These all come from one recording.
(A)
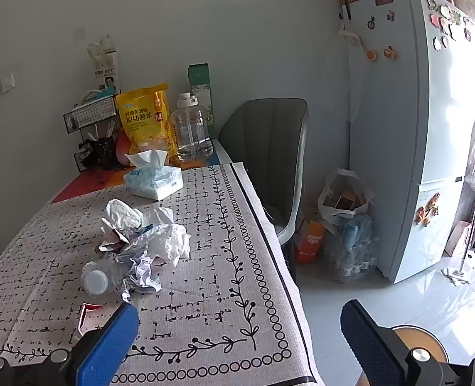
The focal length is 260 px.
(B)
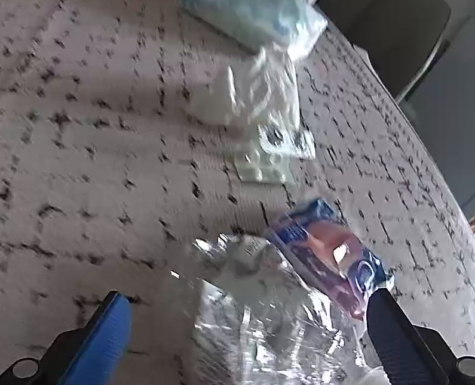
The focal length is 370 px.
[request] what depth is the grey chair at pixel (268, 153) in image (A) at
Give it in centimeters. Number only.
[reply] 108.8
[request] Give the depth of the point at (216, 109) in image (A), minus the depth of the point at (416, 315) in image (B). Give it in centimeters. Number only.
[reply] 97.1
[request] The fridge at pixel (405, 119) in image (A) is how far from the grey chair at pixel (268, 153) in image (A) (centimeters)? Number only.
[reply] 62.4
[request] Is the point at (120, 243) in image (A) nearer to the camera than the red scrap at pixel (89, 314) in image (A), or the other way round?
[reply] red scrap at pixel (89, 314) in image (A)
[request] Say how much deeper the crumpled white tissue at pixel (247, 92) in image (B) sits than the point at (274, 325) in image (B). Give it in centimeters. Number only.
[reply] 8.4
